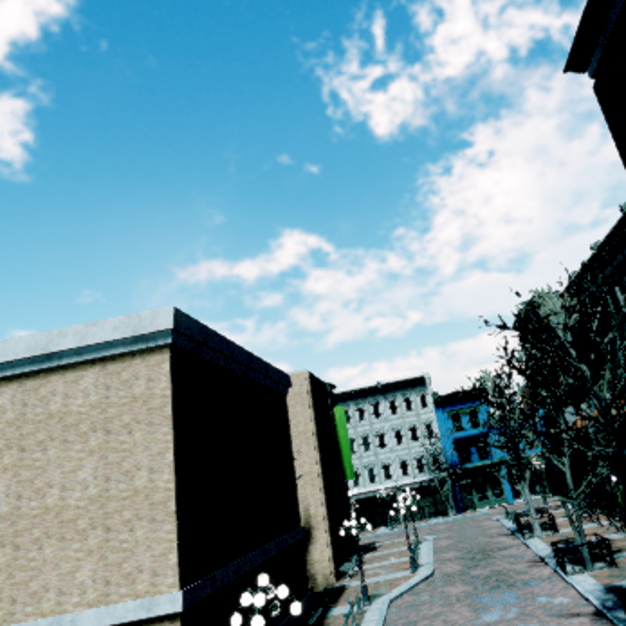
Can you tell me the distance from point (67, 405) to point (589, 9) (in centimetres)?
1731

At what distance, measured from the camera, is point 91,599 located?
15.8m

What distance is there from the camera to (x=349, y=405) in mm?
63172

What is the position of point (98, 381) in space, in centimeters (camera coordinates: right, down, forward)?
(-570, 167, 1712)

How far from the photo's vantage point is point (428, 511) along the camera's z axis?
59.4 metres

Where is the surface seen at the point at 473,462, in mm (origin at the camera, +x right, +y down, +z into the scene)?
(16007, 14097, 57697)

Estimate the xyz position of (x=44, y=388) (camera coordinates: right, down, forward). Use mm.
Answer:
(-7192, 1860, 17384)

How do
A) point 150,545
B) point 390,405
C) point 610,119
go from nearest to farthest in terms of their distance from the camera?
point 610,119 → point 150,545 → point 390,405

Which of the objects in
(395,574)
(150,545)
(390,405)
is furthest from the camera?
(390,405)

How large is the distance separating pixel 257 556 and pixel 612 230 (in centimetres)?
1973

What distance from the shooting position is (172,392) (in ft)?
54.9

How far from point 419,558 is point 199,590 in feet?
78.2

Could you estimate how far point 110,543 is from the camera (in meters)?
16.0

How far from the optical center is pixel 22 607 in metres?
16.1

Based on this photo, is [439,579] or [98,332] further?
[439,579]

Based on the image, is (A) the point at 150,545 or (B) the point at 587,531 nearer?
(A) the point at 150,545

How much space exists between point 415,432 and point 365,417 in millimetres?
5420

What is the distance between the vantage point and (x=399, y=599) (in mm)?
27793

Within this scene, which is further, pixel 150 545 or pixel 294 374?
pixel 294 374

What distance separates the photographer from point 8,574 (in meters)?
16.4

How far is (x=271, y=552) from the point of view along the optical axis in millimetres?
23170

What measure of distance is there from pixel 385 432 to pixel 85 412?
47.8 meters

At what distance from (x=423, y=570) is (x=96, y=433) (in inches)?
872
